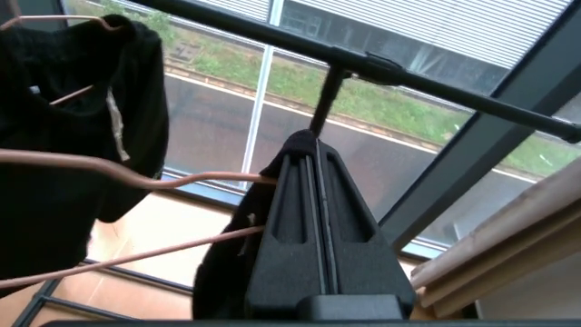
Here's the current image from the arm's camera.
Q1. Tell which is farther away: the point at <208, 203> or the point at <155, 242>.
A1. the point at <208, 203>

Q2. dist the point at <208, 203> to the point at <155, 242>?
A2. approximately 0.31 metres

